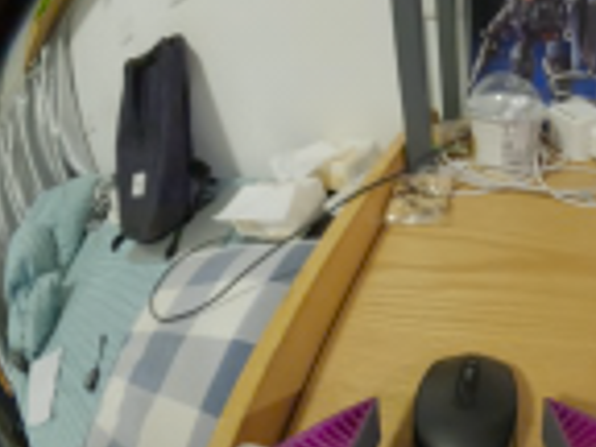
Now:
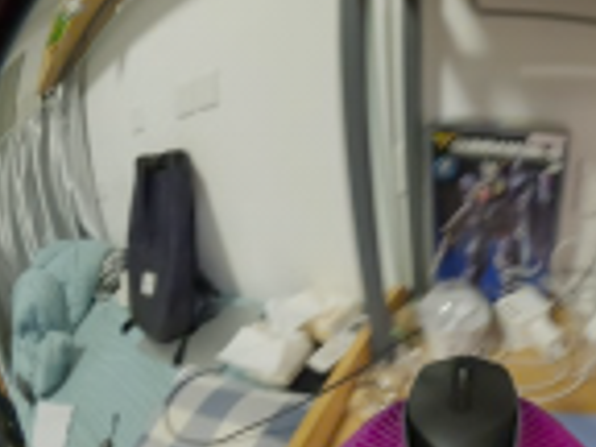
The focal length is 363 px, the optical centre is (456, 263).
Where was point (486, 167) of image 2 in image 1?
out of view
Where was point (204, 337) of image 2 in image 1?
[200, 221]
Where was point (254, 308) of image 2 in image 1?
[256, 183]
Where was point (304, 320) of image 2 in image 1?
[316, 165]
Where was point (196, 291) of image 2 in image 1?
[191, 175]
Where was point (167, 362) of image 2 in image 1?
[159, 258]
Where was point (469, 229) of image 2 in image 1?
[512, 32]
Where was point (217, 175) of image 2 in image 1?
[213, 47]
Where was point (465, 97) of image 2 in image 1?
out of view
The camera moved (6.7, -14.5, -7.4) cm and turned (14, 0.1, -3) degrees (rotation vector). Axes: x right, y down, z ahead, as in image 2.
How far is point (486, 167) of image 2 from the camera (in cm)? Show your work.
In image 1: out of view, so can't triangulate
Depth ~ 49.0 cm
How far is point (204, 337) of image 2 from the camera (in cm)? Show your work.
In image 1: (200, 221)
Lens distortion: too large to triangulate
Depth ~ 73.1 cm
